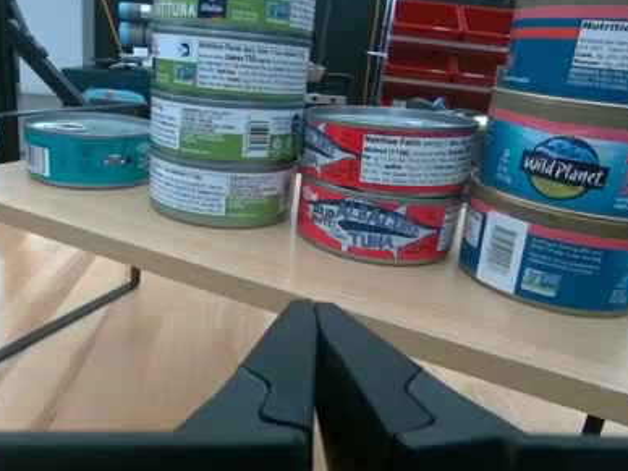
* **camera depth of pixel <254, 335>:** 0.449 m
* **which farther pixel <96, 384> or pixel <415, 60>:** pixel <415, 60>
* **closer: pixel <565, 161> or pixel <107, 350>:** pixel <565, 161>
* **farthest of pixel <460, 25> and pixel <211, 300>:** pixel <460, 25>
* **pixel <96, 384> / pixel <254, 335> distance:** 0.139 m
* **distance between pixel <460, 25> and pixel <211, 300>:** 4.340 m
